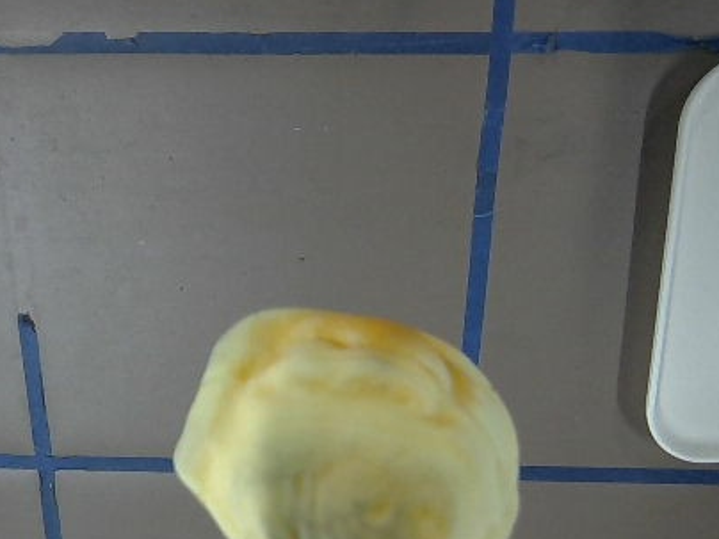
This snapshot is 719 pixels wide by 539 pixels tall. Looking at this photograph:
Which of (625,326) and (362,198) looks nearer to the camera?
(362,198)

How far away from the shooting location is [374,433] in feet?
0.477

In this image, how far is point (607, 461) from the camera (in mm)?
486

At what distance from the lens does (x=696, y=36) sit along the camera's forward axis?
0.414 m

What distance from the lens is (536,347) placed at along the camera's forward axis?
1.515 ft

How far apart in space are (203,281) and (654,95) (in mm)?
243

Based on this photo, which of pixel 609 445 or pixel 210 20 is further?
pixel 609 445

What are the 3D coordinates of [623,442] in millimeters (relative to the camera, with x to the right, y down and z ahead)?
(150, 99, 483)

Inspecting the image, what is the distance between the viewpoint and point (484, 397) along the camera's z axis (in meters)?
0.166

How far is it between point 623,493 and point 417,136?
0.245 meters

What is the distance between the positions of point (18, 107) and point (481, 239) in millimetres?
245

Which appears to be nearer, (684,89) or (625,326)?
(684,89)

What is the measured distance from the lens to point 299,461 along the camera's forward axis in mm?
144

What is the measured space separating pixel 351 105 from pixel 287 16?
52 millimetres

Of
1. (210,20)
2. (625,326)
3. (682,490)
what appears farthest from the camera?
(682,490)

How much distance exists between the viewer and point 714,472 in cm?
49.1

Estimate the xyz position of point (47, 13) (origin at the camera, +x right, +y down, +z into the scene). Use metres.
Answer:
(-0.150, -0.123, 0.393)

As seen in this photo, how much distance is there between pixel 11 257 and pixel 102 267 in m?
0.049

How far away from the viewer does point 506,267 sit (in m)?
0.446

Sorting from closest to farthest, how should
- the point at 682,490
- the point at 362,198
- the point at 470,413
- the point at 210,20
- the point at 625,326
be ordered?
the point at 470,413
the point at 210,20
the point at 362,198
the point at 625,326
the point at 682,490

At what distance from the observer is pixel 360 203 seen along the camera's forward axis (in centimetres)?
43.1

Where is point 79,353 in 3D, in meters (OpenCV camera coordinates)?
(-0.157, 0.047, 0.451)

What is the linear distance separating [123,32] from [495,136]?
0.189m
